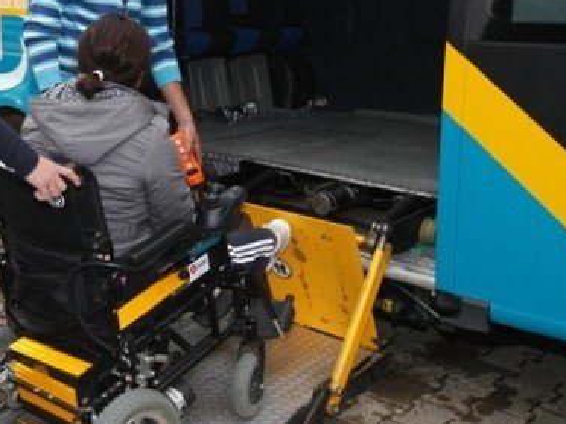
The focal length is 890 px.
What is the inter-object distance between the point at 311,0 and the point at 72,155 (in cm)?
431

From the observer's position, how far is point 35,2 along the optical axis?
11.9 ft

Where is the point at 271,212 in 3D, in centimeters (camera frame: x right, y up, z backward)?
(-6, 0, -394)

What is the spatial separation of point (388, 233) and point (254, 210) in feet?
2.17

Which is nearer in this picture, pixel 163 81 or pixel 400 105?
pixel 163 81

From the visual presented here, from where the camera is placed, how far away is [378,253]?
3510mm

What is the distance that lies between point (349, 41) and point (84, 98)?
4.09 m

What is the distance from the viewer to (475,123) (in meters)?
3.21

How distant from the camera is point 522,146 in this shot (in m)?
3.13

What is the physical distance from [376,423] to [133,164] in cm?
153

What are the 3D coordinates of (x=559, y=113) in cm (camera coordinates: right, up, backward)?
(88, 33, -306)

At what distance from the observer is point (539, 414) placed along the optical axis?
12.6 ft

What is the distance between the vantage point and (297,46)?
21.7 ft

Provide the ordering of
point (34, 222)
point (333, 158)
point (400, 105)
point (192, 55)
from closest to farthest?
point (34, 222), point (333, 158), point (192, 55), point (400, 105)

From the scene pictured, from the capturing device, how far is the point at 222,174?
179 inches

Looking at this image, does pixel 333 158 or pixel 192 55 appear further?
pixel 192 55

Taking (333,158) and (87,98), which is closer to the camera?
(87,98)

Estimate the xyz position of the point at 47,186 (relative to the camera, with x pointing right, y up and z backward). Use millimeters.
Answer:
(-642, 67, -2370)

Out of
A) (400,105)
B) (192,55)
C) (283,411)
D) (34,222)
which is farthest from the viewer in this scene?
(400,105)

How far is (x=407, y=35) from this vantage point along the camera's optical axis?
634 centimetres

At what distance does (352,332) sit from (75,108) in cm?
138

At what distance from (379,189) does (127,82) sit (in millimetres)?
1556

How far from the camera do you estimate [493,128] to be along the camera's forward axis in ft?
10.4
